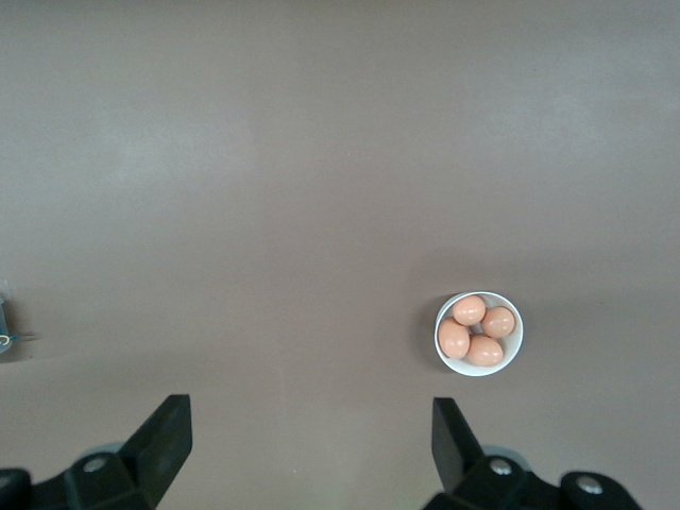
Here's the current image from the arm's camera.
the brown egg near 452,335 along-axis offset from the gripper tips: 37.3 centimeters
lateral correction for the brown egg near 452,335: right
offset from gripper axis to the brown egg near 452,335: 16.0 centimeters right and 8.9 centimeters down
